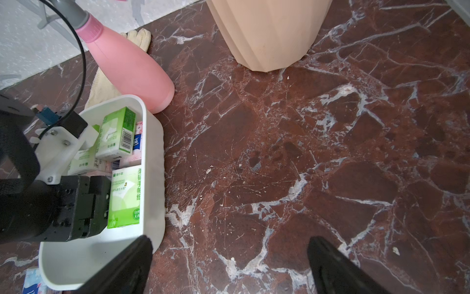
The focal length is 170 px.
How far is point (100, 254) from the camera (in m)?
0.266
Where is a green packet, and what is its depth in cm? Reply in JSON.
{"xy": [124, 200], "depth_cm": 21.9}
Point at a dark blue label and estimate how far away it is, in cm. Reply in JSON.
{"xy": [137, 136], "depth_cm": 28.0}
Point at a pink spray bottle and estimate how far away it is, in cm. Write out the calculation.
Location: (134, 72)
Edges: (97, 63), (124, 37)
Apparent span = √((124 − 97)² + (63 − 37)²) = 37 px
Real span ≈ 5.3 cm
Depth = focal length × real span / apparent span = 170 × 5.3 / 37 = 24.4 cm
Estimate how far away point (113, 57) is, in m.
0.237
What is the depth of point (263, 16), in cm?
18.8
